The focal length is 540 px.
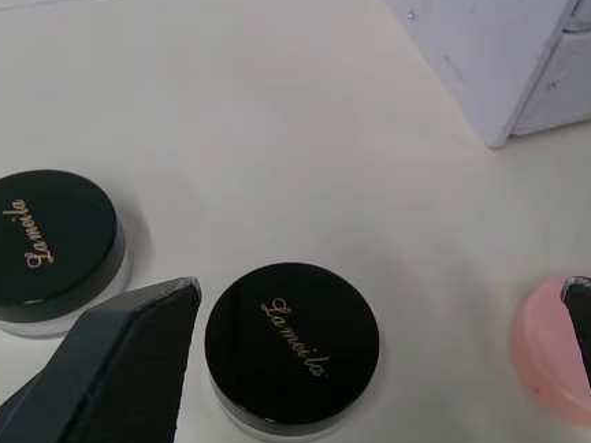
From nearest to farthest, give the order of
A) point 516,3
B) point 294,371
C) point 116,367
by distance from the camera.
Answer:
point 116,367, point 294,371, point 516,3

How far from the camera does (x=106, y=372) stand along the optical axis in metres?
0.065

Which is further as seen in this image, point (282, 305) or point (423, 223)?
point (423, 223)

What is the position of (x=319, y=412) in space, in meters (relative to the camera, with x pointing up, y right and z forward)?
(-0.051, 0.007, 0.141)

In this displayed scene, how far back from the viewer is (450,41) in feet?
0.802

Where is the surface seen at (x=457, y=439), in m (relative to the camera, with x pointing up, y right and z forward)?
(-0.068, 0.051, 0.162)

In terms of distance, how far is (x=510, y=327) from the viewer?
0.182m

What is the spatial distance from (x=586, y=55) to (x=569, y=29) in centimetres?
2.3

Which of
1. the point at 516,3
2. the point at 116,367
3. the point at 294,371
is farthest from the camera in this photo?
the point at 516,3

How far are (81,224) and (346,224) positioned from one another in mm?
97

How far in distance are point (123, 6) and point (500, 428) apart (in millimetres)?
260

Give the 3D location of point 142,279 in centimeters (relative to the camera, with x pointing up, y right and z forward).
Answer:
(-2.0, -5.3, 19.2)

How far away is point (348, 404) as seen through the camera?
0.142 meters

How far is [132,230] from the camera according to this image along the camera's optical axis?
0.204m

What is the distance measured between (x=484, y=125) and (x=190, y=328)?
0.180 metres

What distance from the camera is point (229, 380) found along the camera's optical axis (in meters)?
0.145

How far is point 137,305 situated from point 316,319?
0.273ft

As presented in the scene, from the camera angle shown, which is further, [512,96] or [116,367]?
[512,96]

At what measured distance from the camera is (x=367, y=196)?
22.4cm

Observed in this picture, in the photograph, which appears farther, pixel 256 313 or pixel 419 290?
pixel 419 290

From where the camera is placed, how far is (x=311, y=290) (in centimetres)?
16.0

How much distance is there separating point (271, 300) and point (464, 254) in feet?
0.295

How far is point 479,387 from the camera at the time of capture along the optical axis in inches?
6.74
